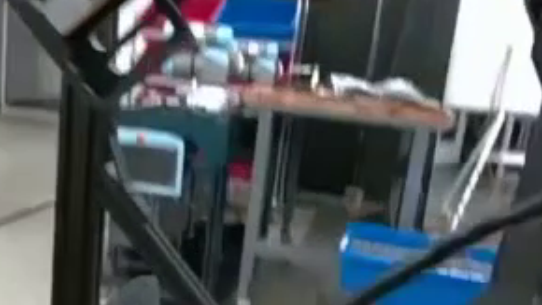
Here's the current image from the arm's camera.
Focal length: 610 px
- What's the distance from my viewpoint to pixel (436,19)?
A. 12 feet B. 24 feet
- A.
- From where this photo was taken, how far away is pixel (234,204)?
A. 5 feet B. 9 feet
- B.
- Tell me the distance from the viewpoint to pixel (369,247).
A. 13 feet B. 7 feet
- B.
- Tell me the distance between the camera and pixel (417,247).
A. 11 feet B. 7 feet C. 4 feet D. 3 feet
- B.
- Compare the depth of pixel (75,161) and pixel (4,223); which is closer to the camera?
A. pixel (75,161) B. pixel (4,223)
- A.
- Please tell me the depth of pixel (223,191) as seen from the camera.
A. 4 feet B. 8 feet
- B.
- Using depth, how far is pixel (436,19) from pixel (4,223)?
A. 9 feet B. 6 feet
- A.
